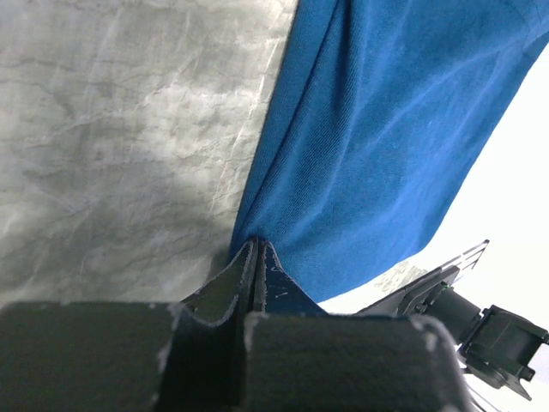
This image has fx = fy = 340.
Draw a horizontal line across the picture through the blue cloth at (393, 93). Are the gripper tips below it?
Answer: yes
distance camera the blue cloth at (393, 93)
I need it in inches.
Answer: 5.9 inches
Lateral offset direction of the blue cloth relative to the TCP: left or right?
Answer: right
